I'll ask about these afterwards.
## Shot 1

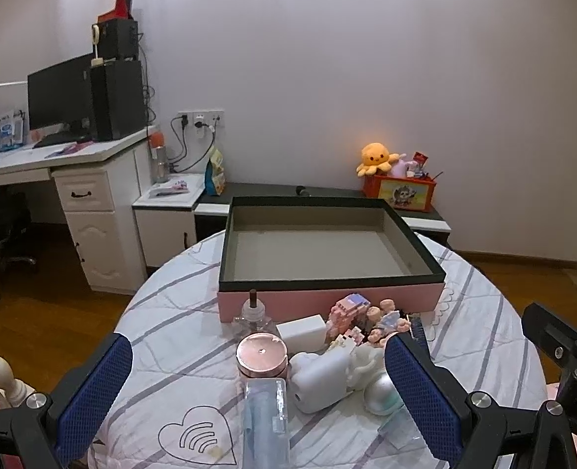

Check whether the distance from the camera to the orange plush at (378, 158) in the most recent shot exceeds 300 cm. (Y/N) N
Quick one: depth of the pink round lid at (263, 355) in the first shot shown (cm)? 24.8 cm
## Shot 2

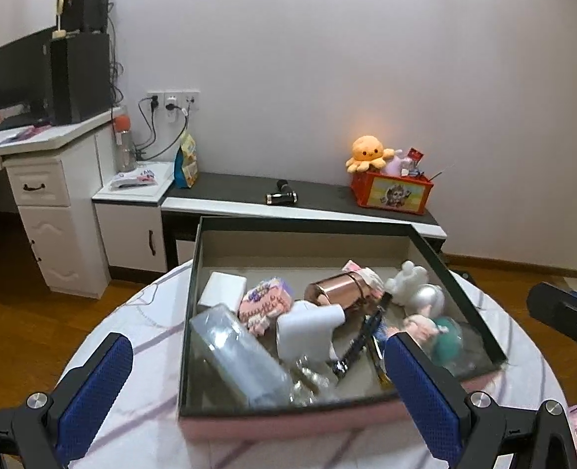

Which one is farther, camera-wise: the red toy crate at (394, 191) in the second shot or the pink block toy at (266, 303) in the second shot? the red toy crate
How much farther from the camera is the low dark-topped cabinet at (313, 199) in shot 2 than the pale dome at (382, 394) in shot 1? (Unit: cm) 103.4 cm
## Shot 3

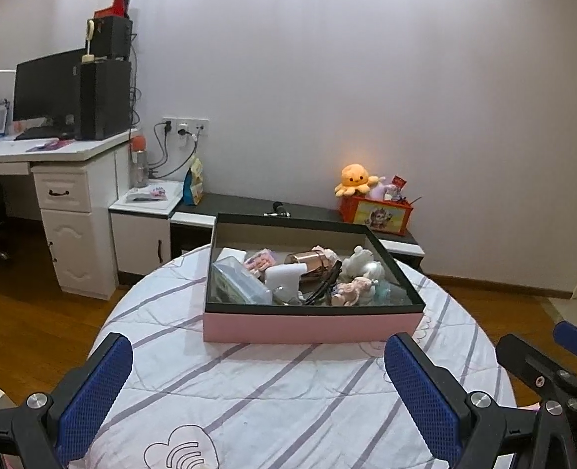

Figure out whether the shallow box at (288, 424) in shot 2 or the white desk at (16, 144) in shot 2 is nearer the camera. the shallow box
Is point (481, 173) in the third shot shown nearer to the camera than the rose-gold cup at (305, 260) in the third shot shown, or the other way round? the rose-gold cup at (305, 260) in the third shot shown
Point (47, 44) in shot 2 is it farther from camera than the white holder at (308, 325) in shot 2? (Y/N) Y
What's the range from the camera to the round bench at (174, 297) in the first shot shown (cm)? 36.6 cm
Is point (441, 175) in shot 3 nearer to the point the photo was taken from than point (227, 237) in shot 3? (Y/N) N
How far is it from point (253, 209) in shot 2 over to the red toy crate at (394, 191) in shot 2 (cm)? 60.4 cm
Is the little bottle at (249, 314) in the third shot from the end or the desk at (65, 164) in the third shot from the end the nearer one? the little bottle
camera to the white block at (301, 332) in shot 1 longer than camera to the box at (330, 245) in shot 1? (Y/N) N
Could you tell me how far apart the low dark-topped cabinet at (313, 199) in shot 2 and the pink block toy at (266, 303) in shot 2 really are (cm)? 103.2 cm
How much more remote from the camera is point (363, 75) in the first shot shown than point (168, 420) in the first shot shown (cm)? 109.2 cm
